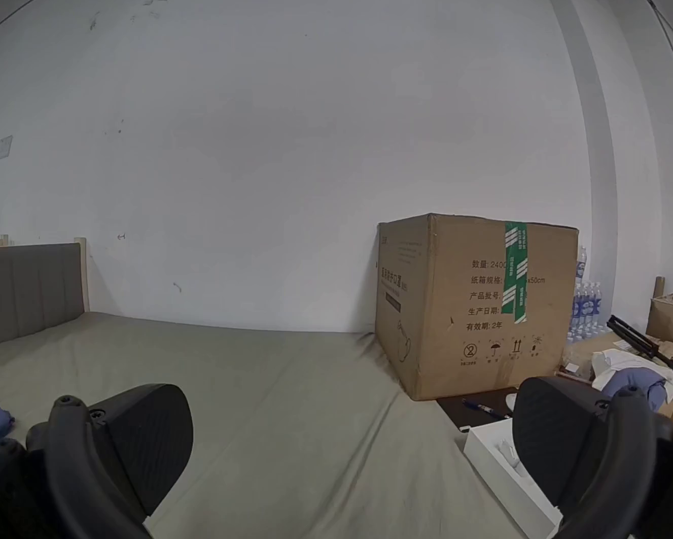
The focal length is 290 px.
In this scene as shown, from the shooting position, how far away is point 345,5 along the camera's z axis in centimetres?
112.1

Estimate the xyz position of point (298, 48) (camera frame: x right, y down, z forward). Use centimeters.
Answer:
(-19.8, -108.0, 113.9)

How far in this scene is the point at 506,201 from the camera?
1318 millimetres

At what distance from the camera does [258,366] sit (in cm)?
87.7

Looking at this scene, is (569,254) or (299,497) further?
(569,254)

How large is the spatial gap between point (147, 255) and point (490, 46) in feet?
7.302

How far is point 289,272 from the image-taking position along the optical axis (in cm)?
125.9

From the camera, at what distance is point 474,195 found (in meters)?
1.296

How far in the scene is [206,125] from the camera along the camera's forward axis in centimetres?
115.2

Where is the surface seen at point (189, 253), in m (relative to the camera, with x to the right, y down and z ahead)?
(-0.673, -0.066, 1.212)

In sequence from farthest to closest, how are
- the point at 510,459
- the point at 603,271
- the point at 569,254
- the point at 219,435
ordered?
1. the point at 603,271
2. the point at 569,254
3. the point at 219,435
4. the point at 510,459

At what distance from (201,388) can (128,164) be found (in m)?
1.157

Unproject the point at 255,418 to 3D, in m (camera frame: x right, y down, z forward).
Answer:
(-0.186, 0.344, 0.596)

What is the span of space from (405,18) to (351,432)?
186.6 centimetres

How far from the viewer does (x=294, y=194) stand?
122.4cm

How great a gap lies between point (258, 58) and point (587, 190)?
213.4cm

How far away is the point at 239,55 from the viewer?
1118 millimetres

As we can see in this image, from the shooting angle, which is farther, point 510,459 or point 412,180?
point 412,180

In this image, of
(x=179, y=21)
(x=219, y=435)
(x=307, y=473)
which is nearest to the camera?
(x=307, y=473)

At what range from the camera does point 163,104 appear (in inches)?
43.90

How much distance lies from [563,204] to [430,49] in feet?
3.957

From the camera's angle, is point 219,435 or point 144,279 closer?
point 219,435

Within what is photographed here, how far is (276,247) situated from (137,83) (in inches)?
47.27
